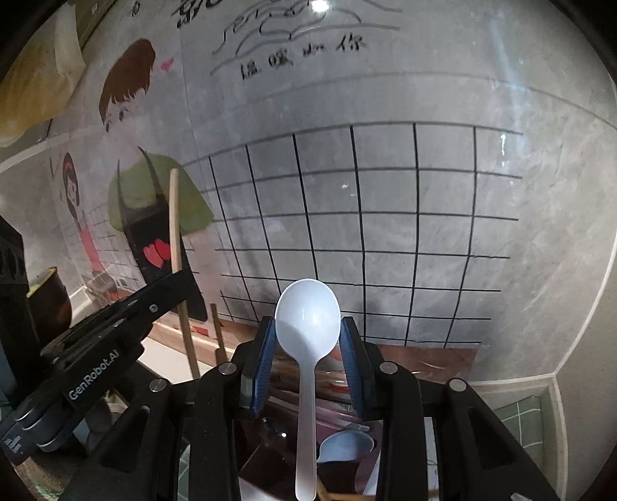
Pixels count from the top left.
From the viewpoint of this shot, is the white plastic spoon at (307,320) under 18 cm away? yes
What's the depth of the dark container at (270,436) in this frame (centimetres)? 16.7
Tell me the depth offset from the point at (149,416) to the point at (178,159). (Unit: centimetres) 14.5
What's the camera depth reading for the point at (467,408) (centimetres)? 4.9
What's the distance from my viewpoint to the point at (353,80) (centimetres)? 11.6
